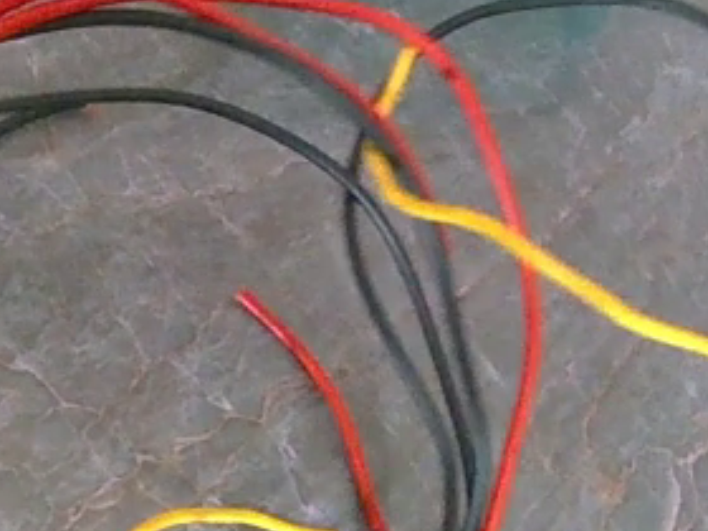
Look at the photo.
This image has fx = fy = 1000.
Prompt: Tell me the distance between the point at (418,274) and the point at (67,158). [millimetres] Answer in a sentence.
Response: They're about 107 millimeters apart.

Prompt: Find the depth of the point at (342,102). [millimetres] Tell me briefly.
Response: Roughly 301 millimeters.

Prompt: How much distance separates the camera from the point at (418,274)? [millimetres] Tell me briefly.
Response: 290 millimeters or so.

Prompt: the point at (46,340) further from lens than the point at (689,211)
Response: nope

